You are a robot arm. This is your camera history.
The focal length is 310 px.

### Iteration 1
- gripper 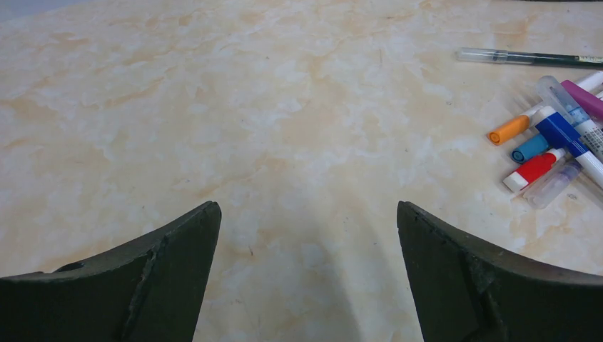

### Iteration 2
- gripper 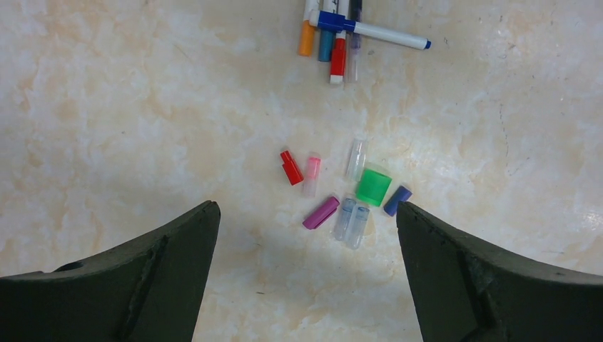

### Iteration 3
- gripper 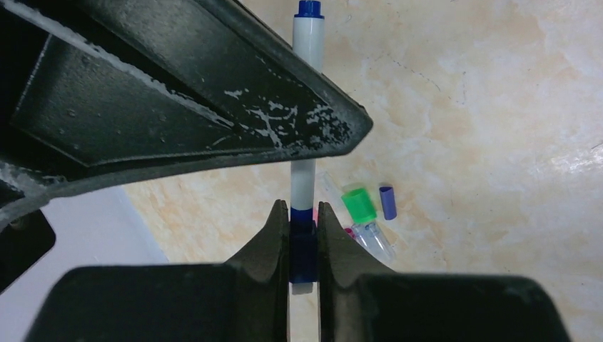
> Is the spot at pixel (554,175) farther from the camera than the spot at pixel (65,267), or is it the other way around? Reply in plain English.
When the spot at pixel (554,175) and the spot at pixel (65,267) are compared by camera distance, the farther is the spot at pixel (65,267).
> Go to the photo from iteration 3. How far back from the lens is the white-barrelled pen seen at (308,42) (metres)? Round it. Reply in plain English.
Measured from the camera, the white-barrelled pen seen at (308,42) is 0.09 m away.
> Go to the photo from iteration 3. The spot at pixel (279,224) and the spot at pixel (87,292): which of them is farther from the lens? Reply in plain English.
Given the spot at pixel (279,224) and the spot at pixel (87,292), the farther one from the lens is the spot at pixel (279,224).
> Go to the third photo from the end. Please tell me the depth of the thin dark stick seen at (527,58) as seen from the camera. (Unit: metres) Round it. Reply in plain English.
The distance from the camera to the thin dark stick seen at (527,58) comes out to 0.27 m.
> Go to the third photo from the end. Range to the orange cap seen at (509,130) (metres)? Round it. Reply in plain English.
The orange cap seen at (509,130) lies at roughly 0.23 m from the camera.
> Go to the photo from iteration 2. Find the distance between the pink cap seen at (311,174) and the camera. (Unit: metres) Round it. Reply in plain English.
Looking through the camera, the pink cap seen at (311,174) is about 0.31 m away.
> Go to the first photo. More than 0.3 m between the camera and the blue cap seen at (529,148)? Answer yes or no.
No
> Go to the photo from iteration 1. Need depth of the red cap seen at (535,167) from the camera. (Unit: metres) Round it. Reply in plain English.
In camera coordinates, the red cap seen at (535,167) has a depth of 0.21 m.
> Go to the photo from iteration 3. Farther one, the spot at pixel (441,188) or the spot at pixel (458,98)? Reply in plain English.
Seen from the camera, of the spot at pixel (441,188) and the spot at pixel (458,98) the further one is the spot at pixel (441,188).
